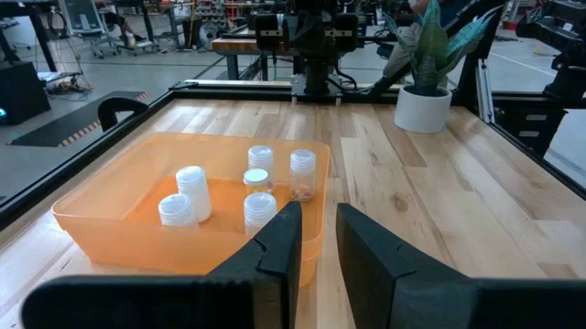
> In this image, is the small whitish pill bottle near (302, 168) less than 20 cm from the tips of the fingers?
nope
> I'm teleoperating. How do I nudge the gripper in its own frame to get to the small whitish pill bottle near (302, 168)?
left by 0.2 cm, down by 7.2 cm, forward by 24.9 cm
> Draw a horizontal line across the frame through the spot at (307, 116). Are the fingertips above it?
nope
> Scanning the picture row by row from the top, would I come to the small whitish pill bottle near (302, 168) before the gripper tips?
yep
